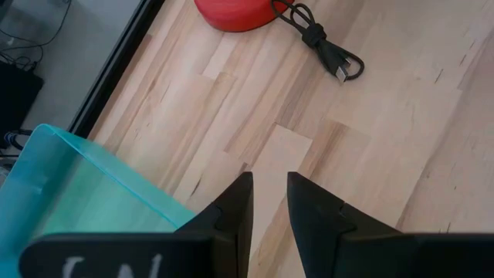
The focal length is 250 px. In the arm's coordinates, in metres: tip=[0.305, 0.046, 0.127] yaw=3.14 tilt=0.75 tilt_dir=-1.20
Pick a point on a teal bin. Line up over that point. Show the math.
Teal bin: at (69, 192)
Going straight down, the gripper lands at: (309, 207)
Gap right in the image ≈ -0.326 m
Gap up in the image ≈ 0.030 m
Image right, in the arm's axes = (cos(yaw), sin(yaw)) = (cos(3.14), sin(3.14)) = (-1.000, 0.002)
Image up, in the arm's axes = (-sin(yaw), cos(yaw)) = (-0.002, -1.000)
Move = gap right · image right + gap up · image up = -0.326 · (-1.000, 0.002) + 0.030 · (-0.002, -1.000) = (0.326, -0.031) m
Target = tip + move = (0.305, 0.046) + (0.326, -0.031) = (0.631, 0.015) m
Length of the move = √(0.326² + (-0.031)²) = 0.327 m
Lined up before moving (within 0.02 m)? 0.327 ≥ 0.02, so no
